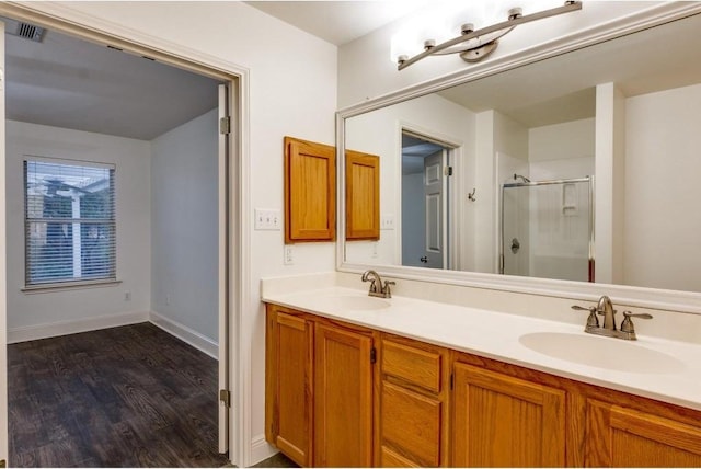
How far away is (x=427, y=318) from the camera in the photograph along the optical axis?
1569mm

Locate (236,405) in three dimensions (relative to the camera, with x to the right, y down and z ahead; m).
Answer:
(-0.61, 0.91, 1.94)

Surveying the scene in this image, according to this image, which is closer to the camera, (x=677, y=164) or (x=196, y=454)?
(x=677, y=164)

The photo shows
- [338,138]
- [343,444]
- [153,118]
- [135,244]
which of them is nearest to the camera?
[343,444]

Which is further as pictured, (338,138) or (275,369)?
(338,138)

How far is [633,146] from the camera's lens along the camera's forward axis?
1404 millimetres

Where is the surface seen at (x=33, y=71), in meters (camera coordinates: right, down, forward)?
(-2.33, -1.20, 2.70)

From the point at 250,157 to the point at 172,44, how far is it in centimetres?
60

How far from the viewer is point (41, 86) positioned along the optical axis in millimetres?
2980

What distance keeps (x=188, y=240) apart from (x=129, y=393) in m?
1.69

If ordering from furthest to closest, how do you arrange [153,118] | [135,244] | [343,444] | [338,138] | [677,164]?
[135,244] → [153,118] → [338,138] → [343,444] → [677,164]

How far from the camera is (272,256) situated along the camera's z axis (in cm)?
204

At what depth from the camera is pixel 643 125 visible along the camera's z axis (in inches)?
54.4

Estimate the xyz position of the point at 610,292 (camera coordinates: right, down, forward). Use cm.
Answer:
(98, 22, 138)

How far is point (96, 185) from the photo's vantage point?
456cm

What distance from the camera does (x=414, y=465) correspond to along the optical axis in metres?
1.35

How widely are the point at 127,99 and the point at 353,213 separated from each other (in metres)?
2.46

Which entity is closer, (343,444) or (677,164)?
(677,164)

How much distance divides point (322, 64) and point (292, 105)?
0.38 m

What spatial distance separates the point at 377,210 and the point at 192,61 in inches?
49.6

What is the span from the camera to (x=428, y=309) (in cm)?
174

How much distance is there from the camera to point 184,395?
2752mm

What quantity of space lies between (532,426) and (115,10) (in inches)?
85.3
